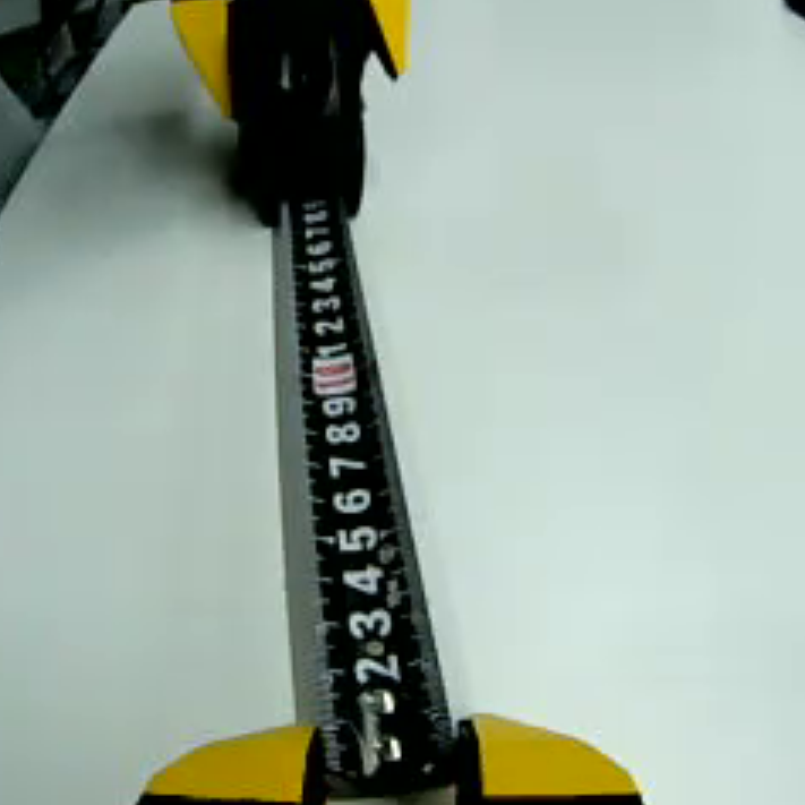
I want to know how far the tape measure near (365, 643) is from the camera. 13.4 centimetres
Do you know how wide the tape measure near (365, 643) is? 2.7 centimetres
